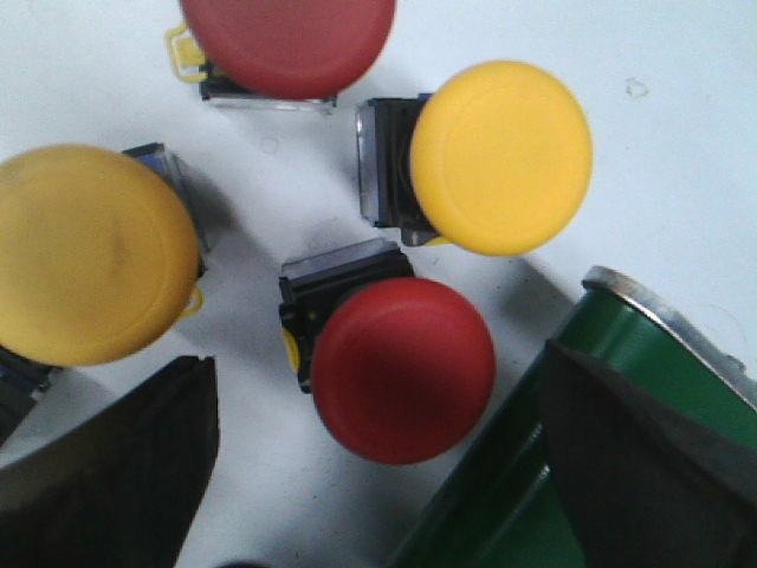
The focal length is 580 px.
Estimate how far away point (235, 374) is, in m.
0.183
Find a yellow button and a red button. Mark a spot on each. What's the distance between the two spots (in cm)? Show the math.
Yellow button: at (500, 150), depth ≈ 11.3 cm
Red button: at (403, 360), depth ≈ 11.4 cm
Difference in the image plane ≈ 4.5 cm
Depth difference = 11.4 - 11.3 = 0.1 cm
Straight-line distance = √(difference in the image plane² + depth difference²) = √(4.5² + 0.1²) = 4.5 cm
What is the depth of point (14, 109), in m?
0.158
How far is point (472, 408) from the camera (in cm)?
11.9
